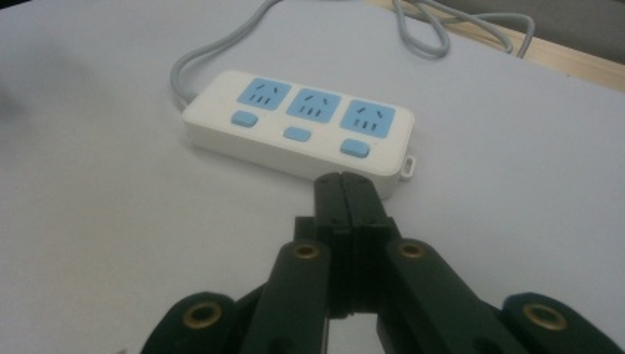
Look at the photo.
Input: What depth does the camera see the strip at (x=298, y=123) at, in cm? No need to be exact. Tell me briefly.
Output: Seen from the camera, the strip at (x=298, y=123) lies at a depth of 23 centimeters.
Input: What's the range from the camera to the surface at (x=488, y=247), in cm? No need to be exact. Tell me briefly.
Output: The camera is separated from the surface at (x=488, y=247) by 20 centimeters.
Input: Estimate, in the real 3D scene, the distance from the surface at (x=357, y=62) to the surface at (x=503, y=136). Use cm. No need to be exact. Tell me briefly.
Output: The surface at (x=503, y=136) lies at a distance from the surface at (x=357, y=62) of about 16 centimeters.
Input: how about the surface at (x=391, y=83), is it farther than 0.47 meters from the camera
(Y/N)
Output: N
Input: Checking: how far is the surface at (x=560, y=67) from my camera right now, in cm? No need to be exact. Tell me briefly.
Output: From the lens, the surface at (x=560, y=67) is about 36 centimeters away.
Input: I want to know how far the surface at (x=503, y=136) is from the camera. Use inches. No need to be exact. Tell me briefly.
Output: In camera coordinates, the surface at (x=503, y=136) has a depth of 10 inches.
